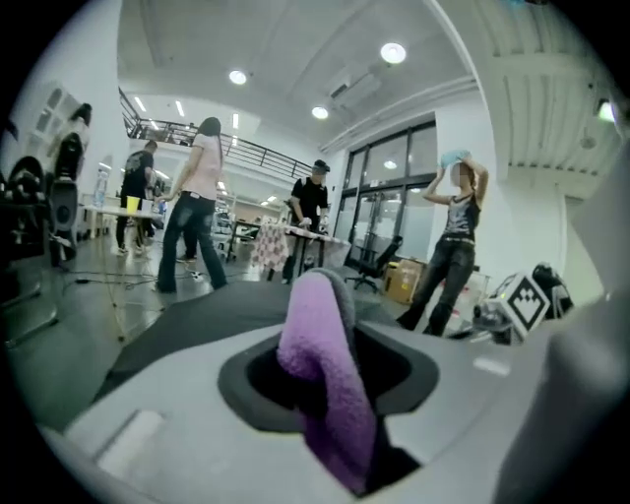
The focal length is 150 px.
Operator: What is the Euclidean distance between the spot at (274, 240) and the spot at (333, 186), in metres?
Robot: roughly 4.9 m
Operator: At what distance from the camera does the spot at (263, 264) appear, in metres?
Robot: roughly 1.4 m
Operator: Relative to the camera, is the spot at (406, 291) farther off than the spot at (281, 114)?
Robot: no
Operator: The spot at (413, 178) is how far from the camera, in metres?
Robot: roughly 3.1 m
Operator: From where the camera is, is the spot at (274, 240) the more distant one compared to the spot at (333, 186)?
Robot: no
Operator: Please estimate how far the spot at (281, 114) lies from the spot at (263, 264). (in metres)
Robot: roughly 6.3 m
